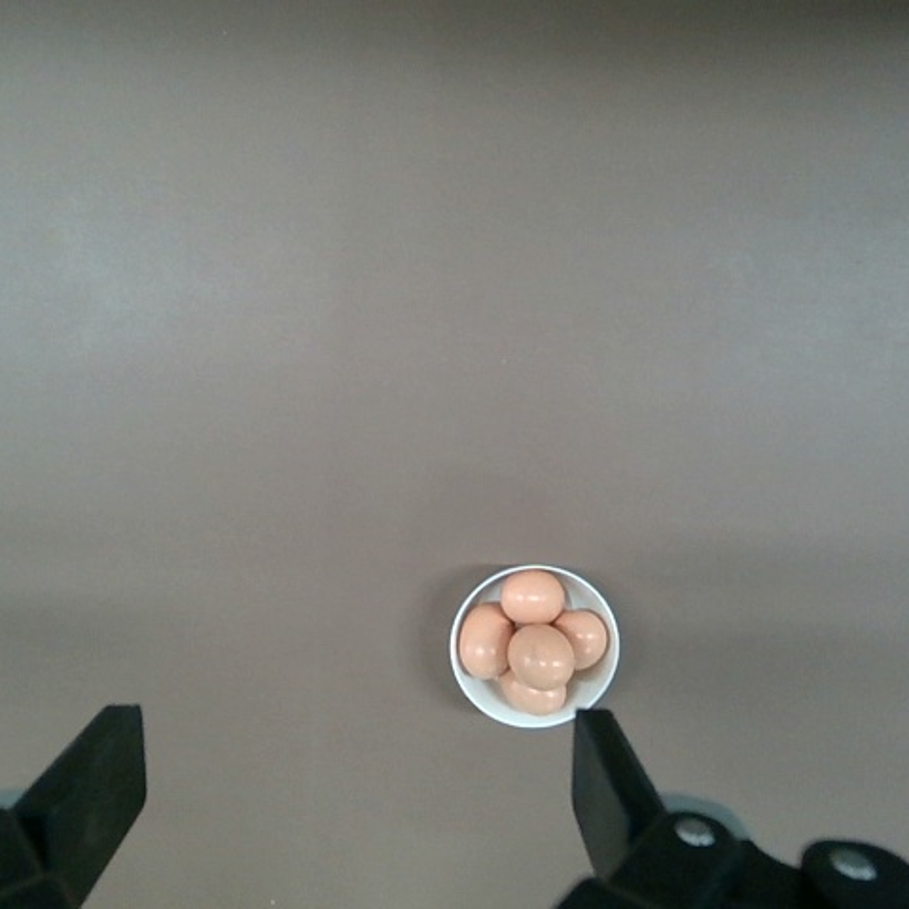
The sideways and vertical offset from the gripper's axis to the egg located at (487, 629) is 0.066 metres right and 0.102 metres down.
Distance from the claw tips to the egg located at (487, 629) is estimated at 0.363 metres.
